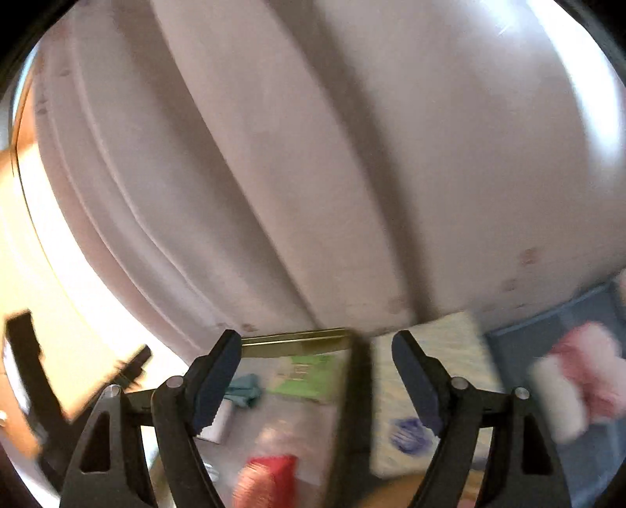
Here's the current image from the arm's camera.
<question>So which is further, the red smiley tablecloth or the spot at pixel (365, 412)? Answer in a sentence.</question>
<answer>I can't spot any red smiley tablecloth.</answer>
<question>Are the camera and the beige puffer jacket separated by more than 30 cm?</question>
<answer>I can't find the beige puffer jacket in this picture.</answer>
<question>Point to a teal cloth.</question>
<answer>(245, 387)</answer>
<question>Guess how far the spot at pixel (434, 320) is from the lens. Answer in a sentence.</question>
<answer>The camera is 20.1 cm from the spot at pixel (434, 320).</answer>
